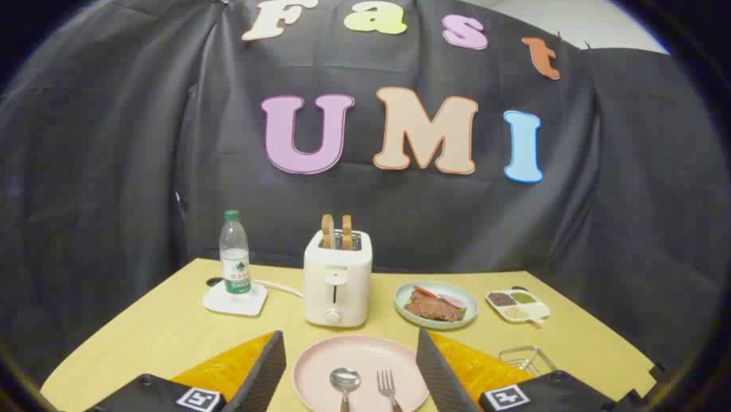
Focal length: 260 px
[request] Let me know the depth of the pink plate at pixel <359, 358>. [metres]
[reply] 0.356 metres
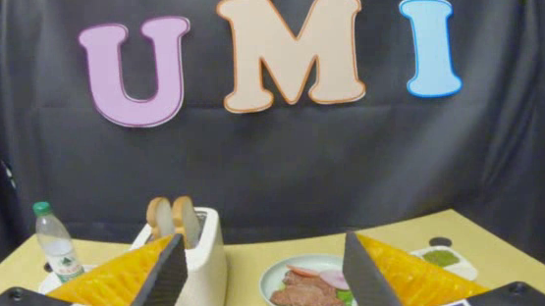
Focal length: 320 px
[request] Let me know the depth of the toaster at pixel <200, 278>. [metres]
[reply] 0.411 metres
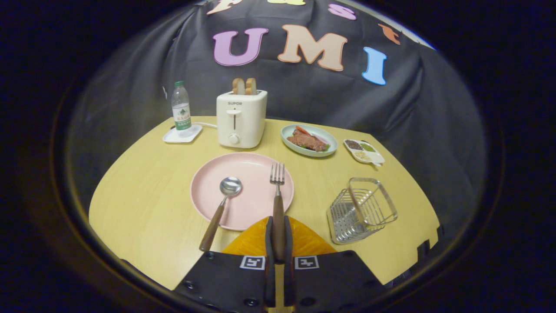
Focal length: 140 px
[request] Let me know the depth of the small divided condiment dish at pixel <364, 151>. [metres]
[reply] 0.500 metres
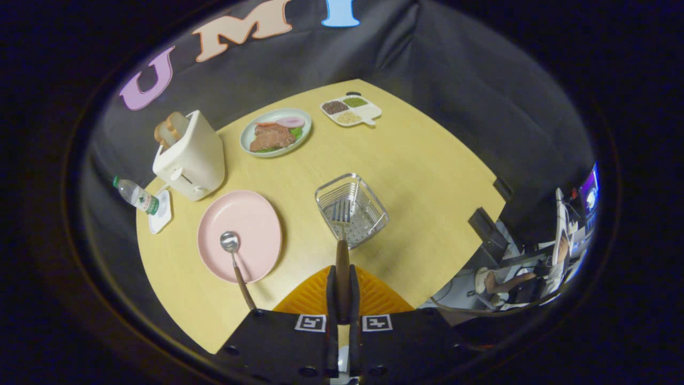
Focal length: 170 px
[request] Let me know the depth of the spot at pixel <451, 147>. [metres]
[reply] 0.455 metres
